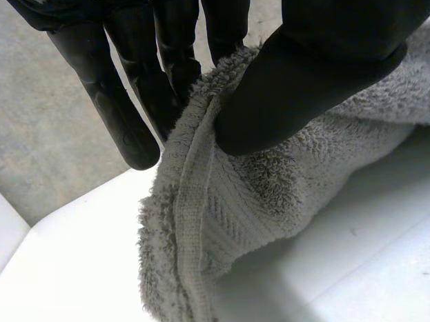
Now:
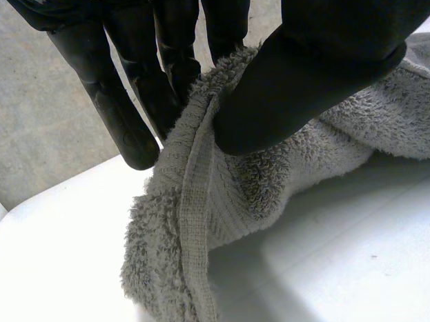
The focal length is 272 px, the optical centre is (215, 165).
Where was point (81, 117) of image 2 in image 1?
[97, 131]
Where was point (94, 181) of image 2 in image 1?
[113, 194]
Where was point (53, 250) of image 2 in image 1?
[80, 267]
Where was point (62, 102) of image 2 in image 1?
[78, 117]
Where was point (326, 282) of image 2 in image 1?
[375, 302]
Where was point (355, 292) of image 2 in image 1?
[410, 314]
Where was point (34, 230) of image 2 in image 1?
[59, 247]
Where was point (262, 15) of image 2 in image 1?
[271, 19]
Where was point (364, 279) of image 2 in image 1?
[419, 299]
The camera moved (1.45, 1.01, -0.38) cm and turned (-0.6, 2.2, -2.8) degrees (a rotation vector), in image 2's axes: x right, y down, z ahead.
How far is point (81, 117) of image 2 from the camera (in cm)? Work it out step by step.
Same point in image 1: (97, 131)
Lens distortion: small
Without the rotation = (97, 131) rotated by (0.6, -2.2, 2.8) degrees = (86, 121)
Disparity in x = 86 - 81 = 5 px, too small to triangulate
Estimated depth ≈ 59.9 cm
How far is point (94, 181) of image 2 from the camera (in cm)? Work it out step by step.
Same point in image 1: (113, 194)
Lens distortion: small
Without the rotation = (113, 194) rotated by (0.6, -2.2, 2.8) degrees = (100, 186)
Disparity in x = 100 - 94 = 6 px, too small to triangulate
Estimated depth ≈ 53.4 cm
